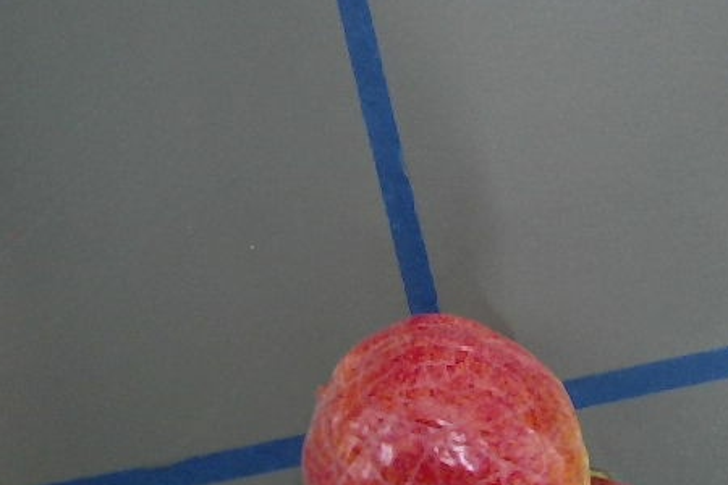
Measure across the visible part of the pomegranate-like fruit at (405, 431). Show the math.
True span ≈ 7.1 cm
Opposite edges: (309, 431), (579, 431)
Apparent span = 579 - 309 = 270 px
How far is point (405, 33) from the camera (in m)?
0.250
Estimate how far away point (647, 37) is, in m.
0.247
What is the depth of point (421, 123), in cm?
24.9
